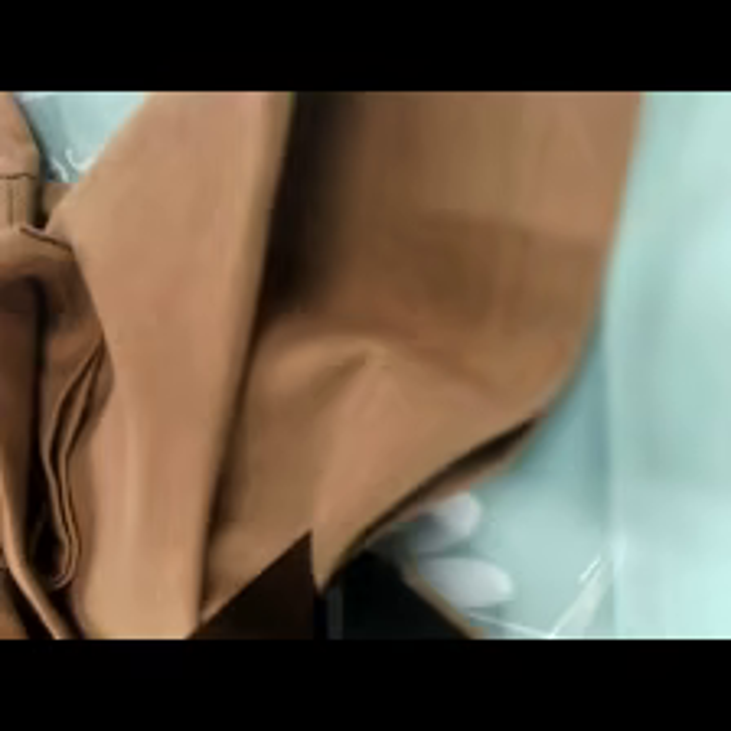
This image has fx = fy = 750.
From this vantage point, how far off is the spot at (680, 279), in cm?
13.4 cm or so.
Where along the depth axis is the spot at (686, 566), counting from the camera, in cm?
Somewhere near 15.0 cm.
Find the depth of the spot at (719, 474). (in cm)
Approximately 14.0 cm.
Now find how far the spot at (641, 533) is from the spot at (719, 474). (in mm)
Estimated: 21 mm.
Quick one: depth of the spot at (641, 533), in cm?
15.5 cm or so.
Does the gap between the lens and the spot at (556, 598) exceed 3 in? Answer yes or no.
yes
